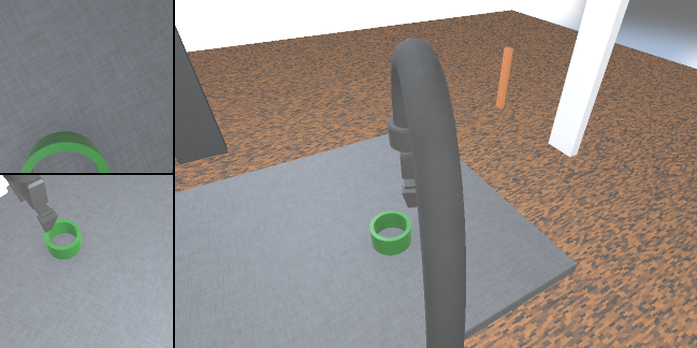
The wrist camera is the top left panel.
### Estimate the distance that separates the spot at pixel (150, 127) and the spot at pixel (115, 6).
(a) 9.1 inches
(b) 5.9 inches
b

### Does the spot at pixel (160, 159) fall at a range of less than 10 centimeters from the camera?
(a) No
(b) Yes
a

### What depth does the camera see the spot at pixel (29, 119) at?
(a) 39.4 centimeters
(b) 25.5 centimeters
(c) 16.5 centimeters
b

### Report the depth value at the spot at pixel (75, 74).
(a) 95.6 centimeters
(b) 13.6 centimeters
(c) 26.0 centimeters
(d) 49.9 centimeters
c

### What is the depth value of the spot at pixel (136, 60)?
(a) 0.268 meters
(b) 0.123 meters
a

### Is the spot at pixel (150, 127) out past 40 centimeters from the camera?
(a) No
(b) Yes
a

